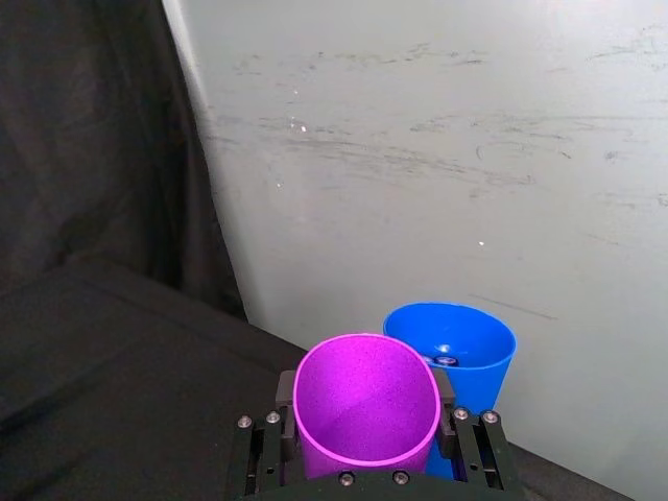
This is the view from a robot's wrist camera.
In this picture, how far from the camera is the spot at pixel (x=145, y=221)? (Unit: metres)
Roughly 0.807 metres
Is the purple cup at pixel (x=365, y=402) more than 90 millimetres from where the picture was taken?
Yes
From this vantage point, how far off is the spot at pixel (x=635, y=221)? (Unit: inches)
Roughly 17.6 inches
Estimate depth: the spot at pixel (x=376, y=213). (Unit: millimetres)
Roughly 676 millimetres
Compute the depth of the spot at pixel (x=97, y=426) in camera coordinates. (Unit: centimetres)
Roughly 39.6 centimetres
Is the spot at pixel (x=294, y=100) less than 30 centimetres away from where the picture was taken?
No
